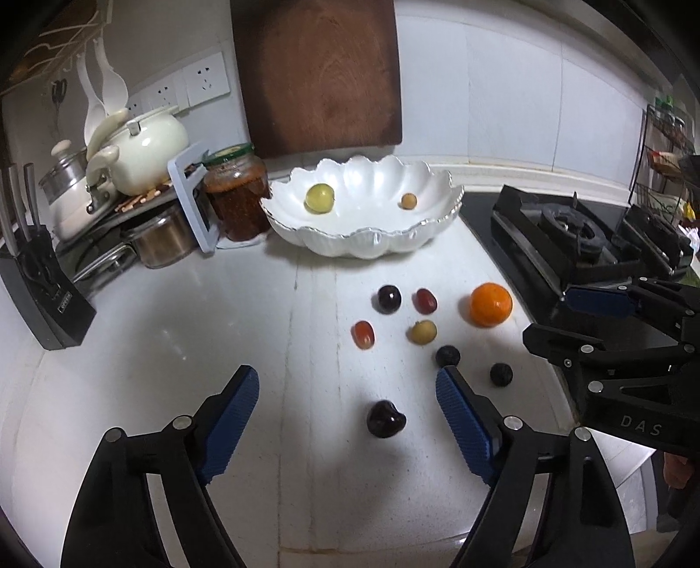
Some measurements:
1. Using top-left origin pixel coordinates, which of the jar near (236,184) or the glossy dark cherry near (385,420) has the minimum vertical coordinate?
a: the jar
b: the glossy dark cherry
a
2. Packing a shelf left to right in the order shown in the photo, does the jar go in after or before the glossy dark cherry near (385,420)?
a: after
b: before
b
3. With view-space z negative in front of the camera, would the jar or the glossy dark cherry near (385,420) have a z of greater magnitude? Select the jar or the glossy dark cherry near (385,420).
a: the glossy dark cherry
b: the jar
b
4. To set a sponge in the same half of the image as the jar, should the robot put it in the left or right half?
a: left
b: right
a
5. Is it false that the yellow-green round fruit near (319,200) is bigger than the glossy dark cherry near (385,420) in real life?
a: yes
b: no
b
